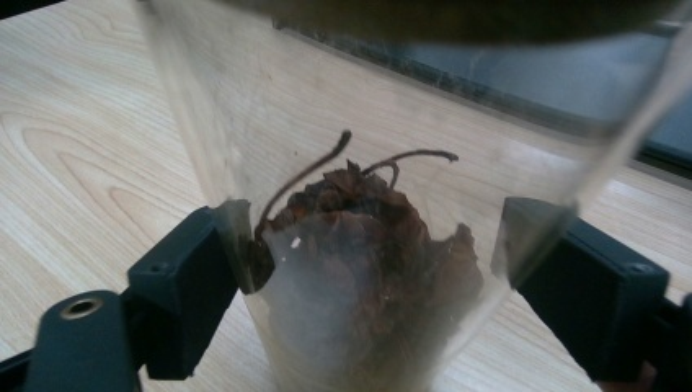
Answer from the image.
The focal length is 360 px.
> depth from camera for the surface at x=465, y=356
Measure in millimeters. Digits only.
144
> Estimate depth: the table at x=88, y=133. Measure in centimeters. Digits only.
22.4
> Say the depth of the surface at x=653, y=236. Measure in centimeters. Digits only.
18.8
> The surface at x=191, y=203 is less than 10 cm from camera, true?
no
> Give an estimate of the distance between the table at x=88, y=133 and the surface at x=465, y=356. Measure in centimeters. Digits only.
25.0
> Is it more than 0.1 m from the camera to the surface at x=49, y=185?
yes
